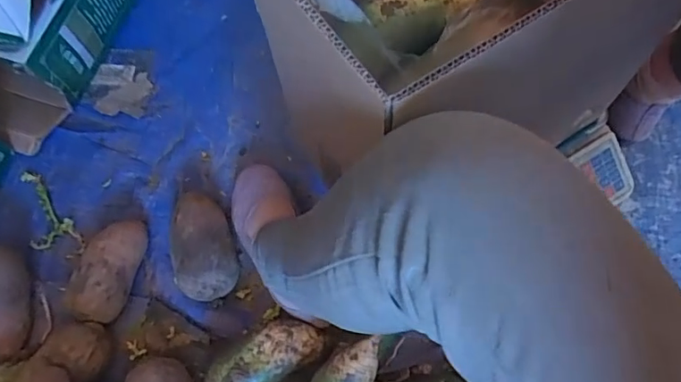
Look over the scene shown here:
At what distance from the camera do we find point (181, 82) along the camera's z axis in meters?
0.775

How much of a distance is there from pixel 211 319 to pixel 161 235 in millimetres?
133

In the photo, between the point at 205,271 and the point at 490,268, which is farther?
the point at 205,271

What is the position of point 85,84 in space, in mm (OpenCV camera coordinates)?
(-376, -157, 770)

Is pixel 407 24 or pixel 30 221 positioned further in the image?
pixel 30 221

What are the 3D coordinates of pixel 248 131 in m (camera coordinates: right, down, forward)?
(-0.133, -0.086, 0.753)

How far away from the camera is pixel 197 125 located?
754 millimetres

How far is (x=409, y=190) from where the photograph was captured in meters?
0.251

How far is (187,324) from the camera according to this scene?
658 millimetres

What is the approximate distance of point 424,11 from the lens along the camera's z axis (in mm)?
460

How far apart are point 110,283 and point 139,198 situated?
131 millimetres

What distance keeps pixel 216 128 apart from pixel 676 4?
56.2 centimetres

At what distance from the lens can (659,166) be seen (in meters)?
0.735

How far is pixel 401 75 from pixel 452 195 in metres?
0.193

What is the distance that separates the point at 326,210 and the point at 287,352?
1.009 ft

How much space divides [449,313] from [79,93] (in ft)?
2.274

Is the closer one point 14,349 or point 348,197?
point 348,197

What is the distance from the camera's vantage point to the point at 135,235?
673 millimetres

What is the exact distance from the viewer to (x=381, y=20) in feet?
1.483

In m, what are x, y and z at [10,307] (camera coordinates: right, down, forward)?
(-0.396, 0.140, 0.626)

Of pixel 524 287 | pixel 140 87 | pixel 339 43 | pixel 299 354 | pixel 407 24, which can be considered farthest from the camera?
pixel 140 87

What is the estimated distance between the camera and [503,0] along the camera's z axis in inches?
17.27

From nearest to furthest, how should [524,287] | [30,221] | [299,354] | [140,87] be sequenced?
[524,287]
[299,354]
[30,221]
[140,87]
